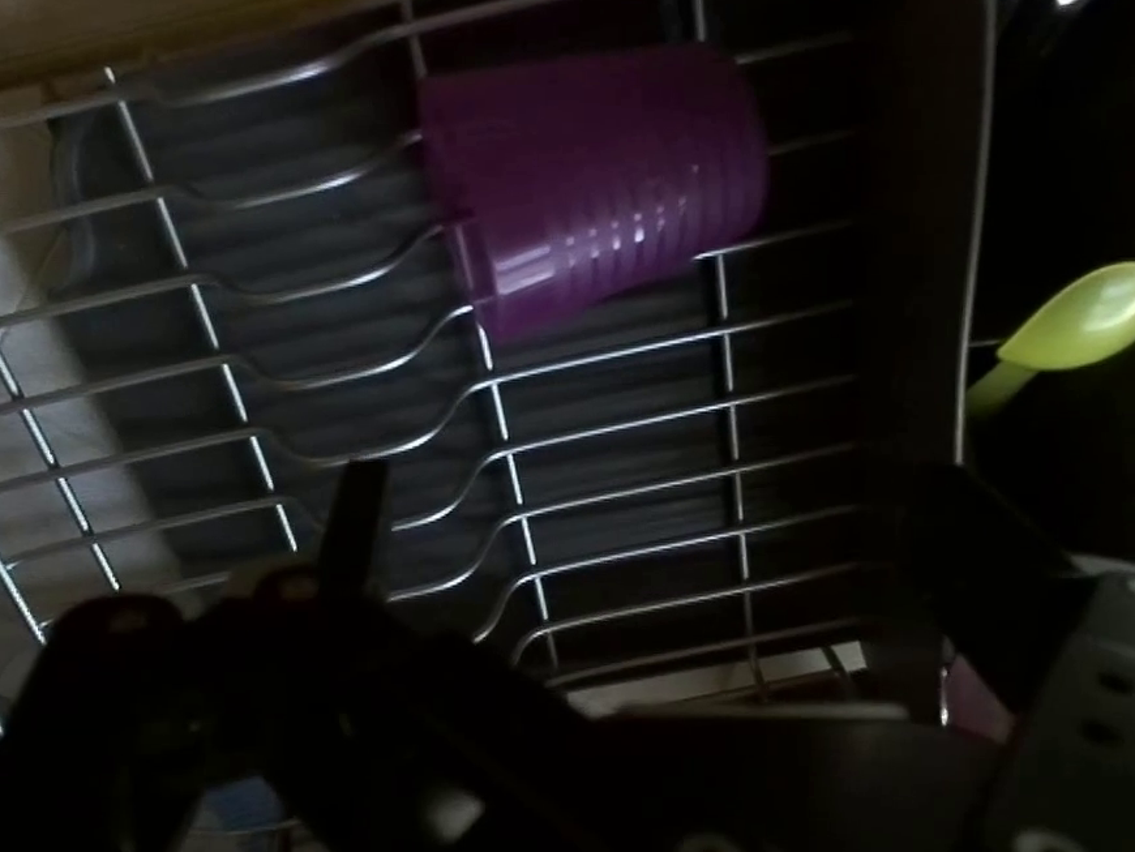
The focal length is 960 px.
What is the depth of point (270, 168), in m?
0.31
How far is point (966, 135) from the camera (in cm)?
21.0
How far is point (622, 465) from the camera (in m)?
0.37
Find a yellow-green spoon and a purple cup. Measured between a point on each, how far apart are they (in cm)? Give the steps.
Yellow-green spoon: at (1093, 317), depth ≈ 22.3 cm
Purple cup: at (596, 180), depth ≈ 24.4 cm
Difference in the image plane ≈ 11.9 cm
Depth difference = 24.4 − 22.3 = 2.1 cm
Distance = √(difference in the image plane² + depth difference²) = √(11.9² + 2.1²) = 12.1 cm
